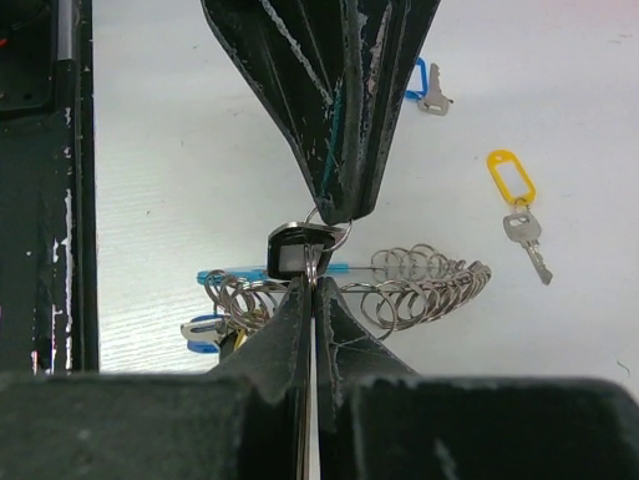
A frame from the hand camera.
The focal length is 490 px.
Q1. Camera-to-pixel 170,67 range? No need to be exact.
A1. 37 cm

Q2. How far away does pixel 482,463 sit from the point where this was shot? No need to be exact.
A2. 3 cm

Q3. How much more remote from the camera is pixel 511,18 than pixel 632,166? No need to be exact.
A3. 6 cm

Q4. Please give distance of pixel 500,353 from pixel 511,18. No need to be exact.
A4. 30 cm

